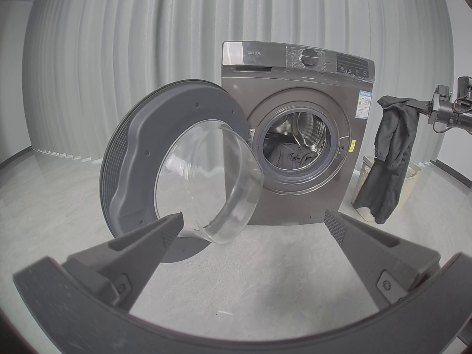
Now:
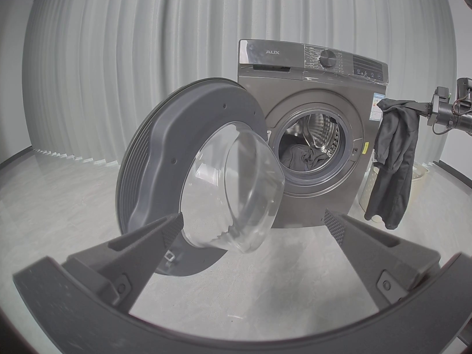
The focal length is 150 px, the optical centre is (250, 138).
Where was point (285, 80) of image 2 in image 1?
[267, 80]
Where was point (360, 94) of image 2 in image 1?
[345, 91]
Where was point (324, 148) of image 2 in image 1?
[314, 147]
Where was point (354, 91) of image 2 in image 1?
[338, 89]
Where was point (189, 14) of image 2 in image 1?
[182, 17]
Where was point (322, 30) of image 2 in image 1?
[313, 30]
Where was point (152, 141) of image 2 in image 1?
[129, 135]
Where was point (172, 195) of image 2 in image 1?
[147, 183]
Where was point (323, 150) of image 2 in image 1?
[313, 148]
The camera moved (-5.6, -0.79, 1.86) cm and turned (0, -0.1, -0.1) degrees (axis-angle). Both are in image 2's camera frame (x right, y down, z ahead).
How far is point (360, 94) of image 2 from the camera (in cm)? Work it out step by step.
In image 1: (345, 91)
Lens distortion: too large to triangulate
Depth: about 46.9 cm
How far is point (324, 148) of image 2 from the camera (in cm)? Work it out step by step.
In image 1: (314, 147)
Lens distortion: too large to triangulate
Depth: about 71.2 cm
